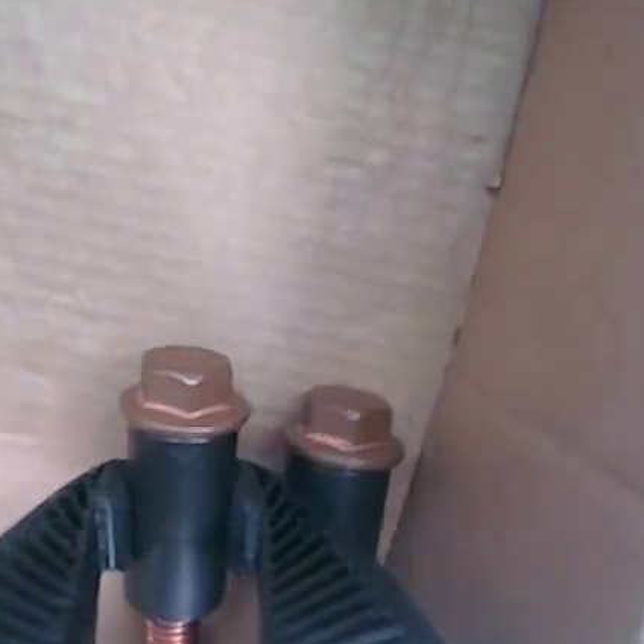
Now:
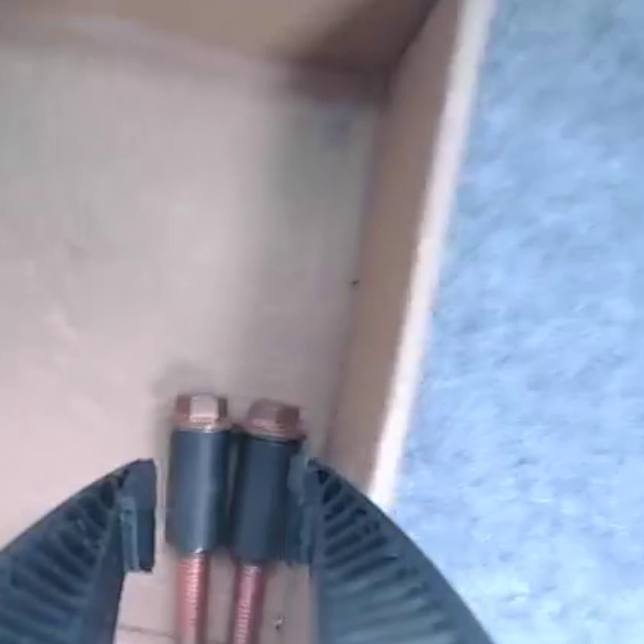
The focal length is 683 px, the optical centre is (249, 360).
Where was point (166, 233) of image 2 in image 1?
[134, 93]
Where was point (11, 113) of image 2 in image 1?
out of view
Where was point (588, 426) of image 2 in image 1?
out of view
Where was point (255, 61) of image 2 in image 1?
out of view
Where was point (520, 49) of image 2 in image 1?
out of view
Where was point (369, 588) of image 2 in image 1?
on the gripper
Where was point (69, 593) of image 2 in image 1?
on the gripper
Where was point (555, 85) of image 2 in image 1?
out of view
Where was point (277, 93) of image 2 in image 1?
out of view
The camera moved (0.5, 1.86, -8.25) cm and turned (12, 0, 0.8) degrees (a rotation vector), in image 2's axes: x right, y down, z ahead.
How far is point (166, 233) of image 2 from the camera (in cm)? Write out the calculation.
Same point in image 1: (134, 93)
Lens distortion: small
Corrected for the turn = (134, 93) rotated by (-12, 0, -0.8) degrees = (138, 249)
Disparity in x = 138 − 166 = -28 px
Pixels from centre = 138 − 249 = -111 px
Depth = (focal length × move right − pixels from centre × move ahead) ÷ disparity = (683 × 0.5 − (-111) × (-8.25)) ÷ (-28) = (341.5 − 915.75) ÷ (-28) = -574.25 ÷ (-28) = 20.5 cm
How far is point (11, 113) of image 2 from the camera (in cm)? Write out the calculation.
Same point in image 1: out of view, so can't triangulate
Depth by eye ≈ 21.4 cm
